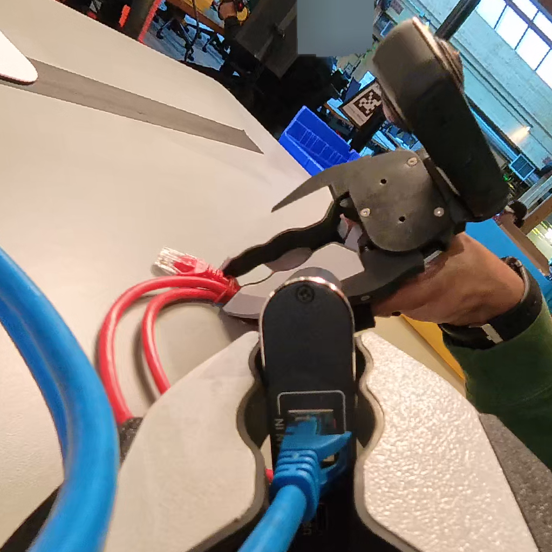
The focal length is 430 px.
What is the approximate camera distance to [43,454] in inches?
5.76

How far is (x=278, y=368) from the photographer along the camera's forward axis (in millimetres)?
104

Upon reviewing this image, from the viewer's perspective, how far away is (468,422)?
3.30 inches

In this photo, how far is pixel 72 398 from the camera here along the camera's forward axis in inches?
2.72

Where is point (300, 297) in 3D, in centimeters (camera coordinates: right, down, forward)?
(0.6, 0.6, 10.4)

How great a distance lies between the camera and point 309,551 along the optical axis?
0.317 feet

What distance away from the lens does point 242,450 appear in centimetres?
7.9

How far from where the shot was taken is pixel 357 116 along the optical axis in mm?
2966

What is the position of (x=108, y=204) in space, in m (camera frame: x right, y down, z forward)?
(-0.102, -0.039, 0.302)

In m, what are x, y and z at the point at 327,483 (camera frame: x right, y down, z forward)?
(0.012, 0.048, 0.091)

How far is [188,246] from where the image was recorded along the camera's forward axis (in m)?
0.325

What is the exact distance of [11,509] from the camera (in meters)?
0.127
